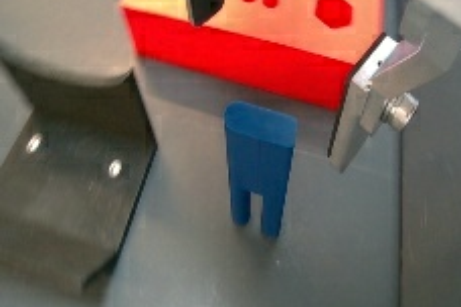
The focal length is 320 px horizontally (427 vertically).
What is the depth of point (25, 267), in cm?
19.8
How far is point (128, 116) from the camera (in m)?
0.247
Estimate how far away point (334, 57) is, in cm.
25.7
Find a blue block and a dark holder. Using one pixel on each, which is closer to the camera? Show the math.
Blue block: pixel (259, 140), depth ≈ 16.5 cm
Dark holder: pixel (73, 180), depth ≈ 25.5 cm
Comparison: 16.5 < 25.5
Closer: blue block
